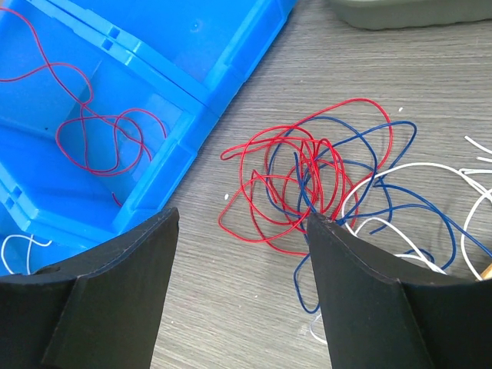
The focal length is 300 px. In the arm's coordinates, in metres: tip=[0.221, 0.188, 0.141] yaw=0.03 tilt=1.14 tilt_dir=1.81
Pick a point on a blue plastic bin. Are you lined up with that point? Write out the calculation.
Blue plastic bin: at (185, 80)
Spot straight below the gripper: (301, 234)
Gap right in the image ≈ -0.071 m
Gap up in the image ≈ 0.120 m
Image right, in the arm's axes = (cos(yaw), sin(yaw)) = (cos(0.03), sin(0.03)) = (1.000, 0.030)
Image up, in the arm's axes = (-sin(yaw), cos(yaw)) = (-0.030, 1.000)
Move = gap right · image right + gap up · image up = -0.071 · (1.000, 0.030) + 0.120 · (-0.030, 1.000) = (-0.075, 0.118) m
Target = tip + move = (0.221, 0.188) + (-0.075, 0.118) = (0.146, 0.306) m
Length of the move = √((-0.075)² + 0.118²) = 0.140 m
Lined up (within 0.02 m)? 0.140 ≥ 0.02, so no
